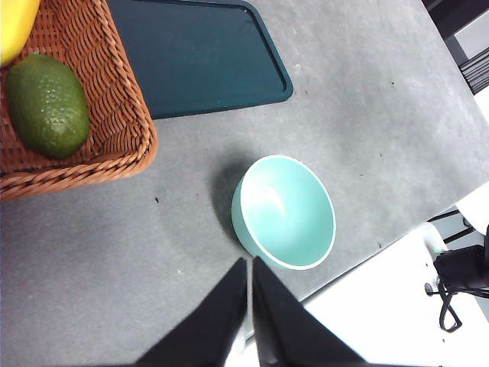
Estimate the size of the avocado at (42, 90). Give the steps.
Actual size: about 8.4 cm
Opposite edges: (30, 54), (65, 158)
Size in pixels = sqrt((65 - 30)^2 + (158 - 54)^2) = 110 px
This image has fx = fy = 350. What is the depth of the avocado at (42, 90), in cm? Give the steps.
Depth = focal length * actual size / size in pixels = 350 * 8.4 / 110 = 26.7 cm
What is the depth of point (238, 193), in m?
0.338
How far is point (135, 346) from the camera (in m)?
0.283
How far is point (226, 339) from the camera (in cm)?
7.8
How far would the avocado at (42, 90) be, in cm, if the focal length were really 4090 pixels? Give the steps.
Depth = focal length * actual size / size in pixels = 4090 * 8.4 / 110 = 312.3 cm
